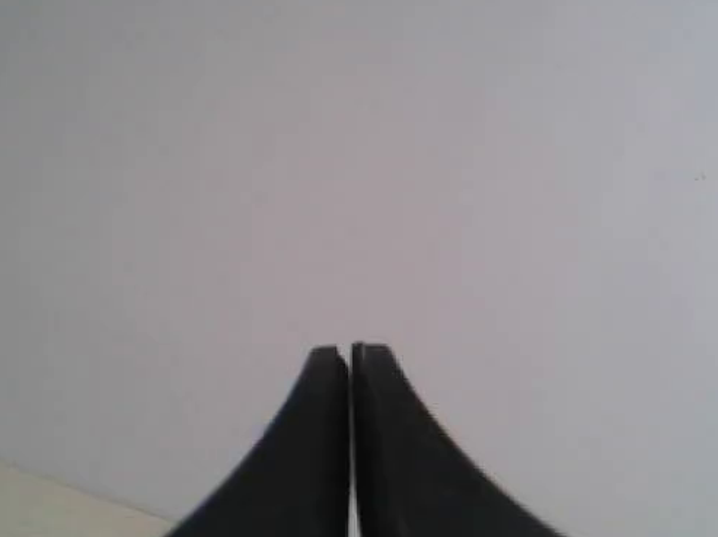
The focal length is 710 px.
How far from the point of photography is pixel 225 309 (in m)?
0.55

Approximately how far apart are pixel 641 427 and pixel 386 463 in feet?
1.65

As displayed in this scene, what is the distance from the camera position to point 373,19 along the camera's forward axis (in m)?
0.49

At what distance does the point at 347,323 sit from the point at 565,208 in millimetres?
178

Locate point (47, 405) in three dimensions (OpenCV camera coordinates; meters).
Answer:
(-0.247, 0.107, 0.578)

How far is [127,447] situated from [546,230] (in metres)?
0.36

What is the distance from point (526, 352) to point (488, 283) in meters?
0.06

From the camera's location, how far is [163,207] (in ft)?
1.75

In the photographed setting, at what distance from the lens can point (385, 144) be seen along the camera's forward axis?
507 millimetres

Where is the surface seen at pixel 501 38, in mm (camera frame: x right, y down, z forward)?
(97, -157, 481)

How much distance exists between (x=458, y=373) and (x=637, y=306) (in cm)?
13.5

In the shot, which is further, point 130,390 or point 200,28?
point 130,390

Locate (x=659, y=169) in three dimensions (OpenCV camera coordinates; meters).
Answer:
(0.205, -0.068, 0.493)

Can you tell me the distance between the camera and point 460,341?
535 mm

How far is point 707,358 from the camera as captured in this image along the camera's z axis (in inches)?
20.52

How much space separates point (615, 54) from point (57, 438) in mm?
508

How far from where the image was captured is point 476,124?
1.631 ft

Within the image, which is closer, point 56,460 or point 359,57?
point 359,57

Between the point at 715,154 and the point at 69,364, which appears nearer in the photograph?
the point at 715,154

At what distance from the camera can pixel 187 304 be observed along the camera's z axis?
1.800ft

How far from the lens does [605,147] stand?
49.3 centimetres
